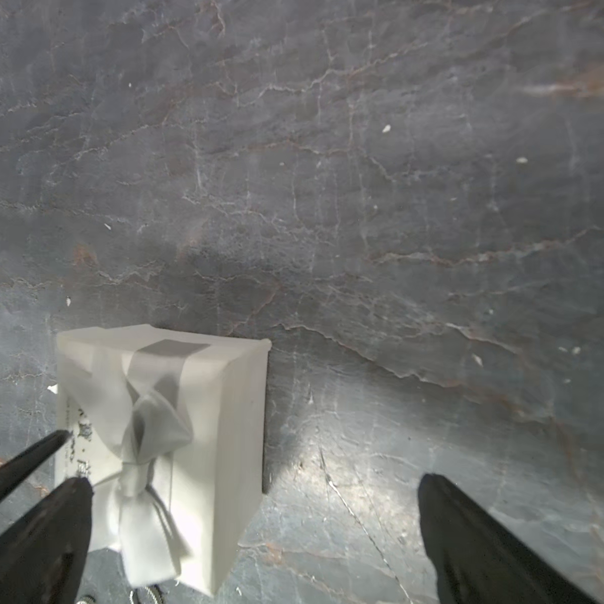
hand lined up w/ the white box seen at column 207, row 479 to within 0.035 metres?
=> yes
Looking at this photo, what's the depth of the white box seen at column 207, row 479? Roughly is fine.
=> 0.11 metres
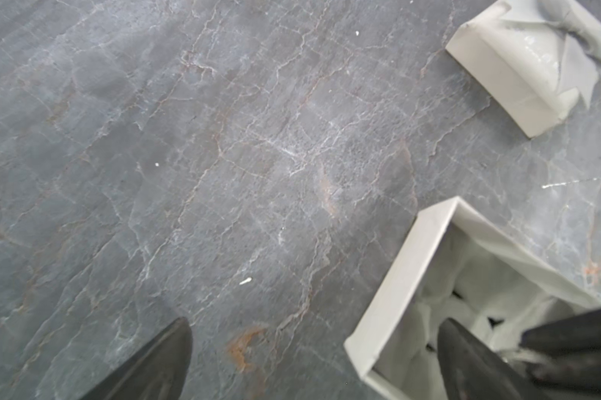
Looking at this photo, what's the depth of the box seen at column 509, row 54? Roughly is fine.
=> 0.14 metres
